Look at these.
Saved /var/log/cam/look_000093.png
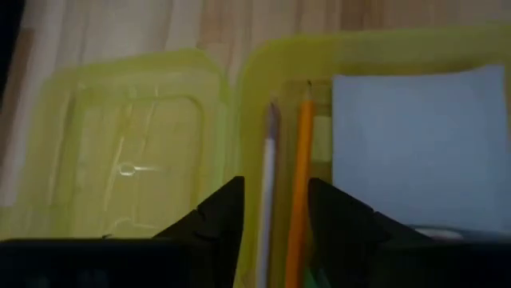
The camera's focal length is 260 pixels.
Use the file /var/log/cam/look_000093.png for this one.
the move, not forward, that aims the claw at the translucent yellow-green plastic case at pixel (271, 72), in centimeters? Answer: left 0.2 centimeters and up 4.4 centimeters
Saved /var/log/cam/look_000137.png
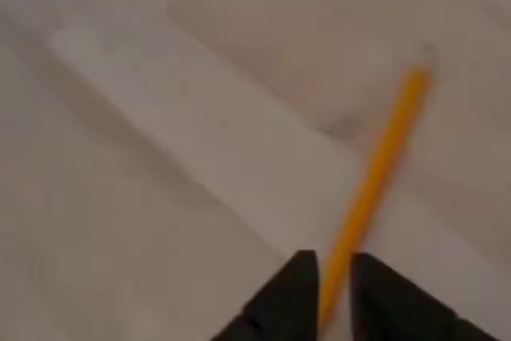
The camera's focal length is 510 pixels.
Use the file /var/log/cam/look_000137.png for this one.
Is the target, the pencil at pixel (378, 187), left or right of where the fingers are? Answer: right
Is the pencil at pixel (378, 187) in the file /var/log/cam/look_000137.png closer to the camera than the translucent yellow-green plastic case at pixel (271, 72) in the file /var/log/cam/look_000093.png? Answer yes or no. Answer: no
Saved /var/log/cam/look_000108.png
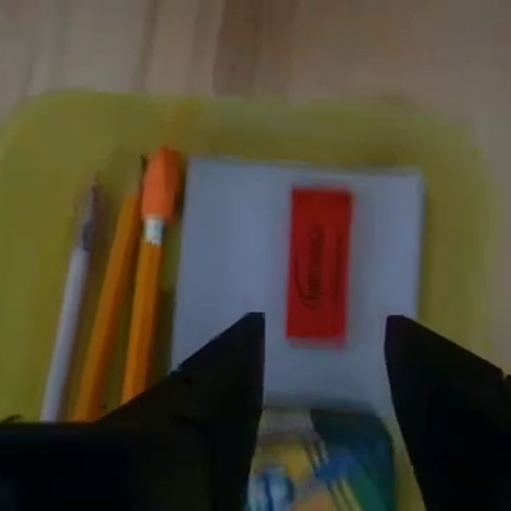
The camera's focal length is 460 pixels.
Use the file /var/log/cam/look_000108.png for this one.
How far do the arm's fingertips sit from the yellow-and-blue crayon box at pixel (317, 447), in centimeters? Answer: around 4.1 centimeters
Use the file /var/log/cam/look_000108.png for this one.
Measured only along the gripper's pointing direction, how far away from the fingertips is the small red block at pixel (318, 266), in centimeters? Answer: around 3.8 centimeters
